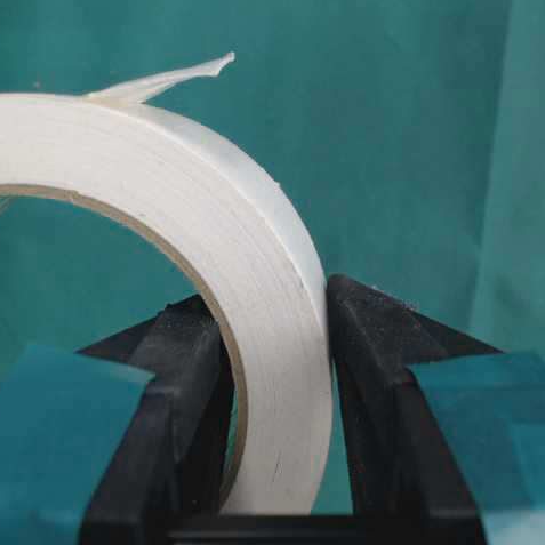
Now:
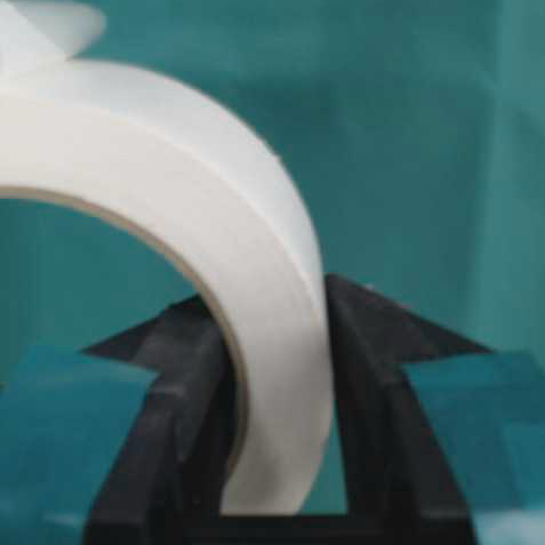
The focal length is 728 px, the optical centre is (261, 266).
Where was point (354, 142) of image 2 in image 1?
hidden
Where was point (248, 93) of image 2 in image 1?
hidden
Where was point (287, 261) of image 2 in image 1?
moved
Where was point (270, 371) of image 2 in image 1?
moved
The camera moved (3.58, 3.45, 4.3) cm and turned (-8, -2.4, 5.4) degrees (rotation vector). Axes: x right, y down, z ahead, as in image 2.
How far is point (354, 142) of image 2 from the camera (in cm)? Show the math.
Match in image 1: hidden, so can't triangulate
Depth by eye ≈ 30.4 cm
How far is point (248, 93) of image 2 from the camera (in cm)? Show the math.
Match in image 1: hidden, so can't triangulate
Depth by eye ≈ 29.8 cm
